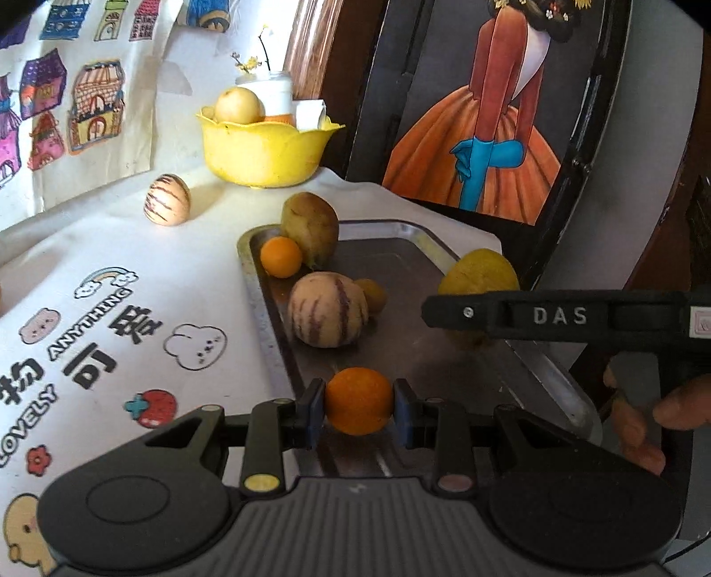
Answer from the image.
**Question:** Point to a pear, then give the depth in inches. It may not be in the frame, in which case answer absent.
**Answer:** (478, 271), 7.4 inches

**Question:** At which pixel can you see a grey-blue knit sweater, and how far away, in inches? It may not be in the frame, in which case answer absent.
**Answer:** absent

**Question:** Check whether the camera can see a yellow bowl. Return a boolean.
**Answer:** true

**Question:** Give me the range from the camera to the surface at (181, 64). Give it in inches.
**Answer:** 12.2 inches

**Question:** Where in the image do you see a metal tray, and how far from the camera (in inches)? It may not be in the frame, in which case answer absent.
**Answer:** (427, 240), 13.5 inches

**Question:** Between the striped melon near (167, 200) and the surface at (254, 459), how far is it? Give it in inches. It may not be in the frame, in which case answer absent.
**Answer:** 11.6 inches

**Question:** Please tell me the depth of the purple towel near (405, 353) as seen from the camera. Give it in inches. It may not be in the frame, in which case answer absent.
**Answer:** absent

